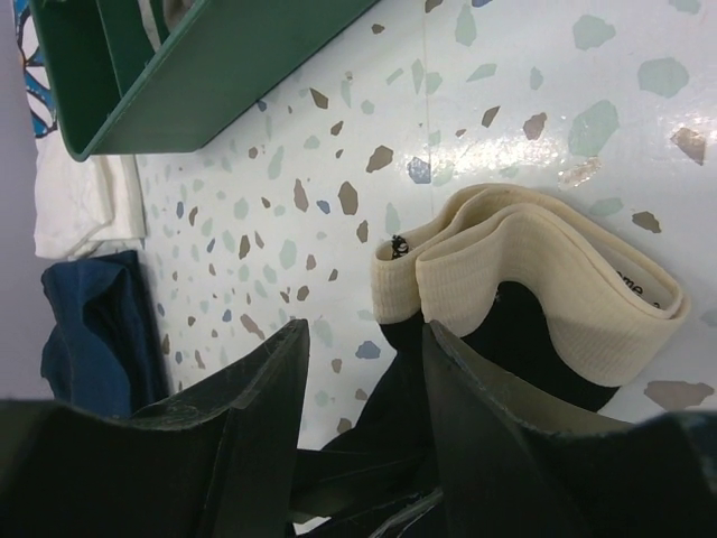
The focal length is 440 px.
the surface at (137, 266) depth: 44.8 centimetres
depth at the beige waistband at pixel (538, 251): 16.5 centimetres
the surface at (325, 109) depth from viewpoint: 25.1 centimetres
